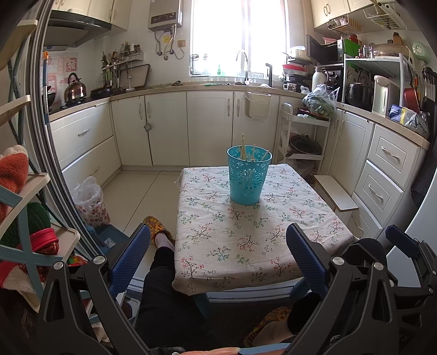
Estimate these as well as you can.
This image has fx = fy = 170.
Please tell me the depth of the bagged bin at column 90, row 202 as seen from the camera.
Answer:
About 76.8cm.
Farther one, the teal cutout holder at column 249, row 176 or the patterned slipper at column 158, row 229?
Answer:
The patterned slipper.
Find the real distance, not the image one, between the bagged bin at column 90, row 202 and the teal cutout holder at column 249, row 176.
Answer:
About 89.4cm.
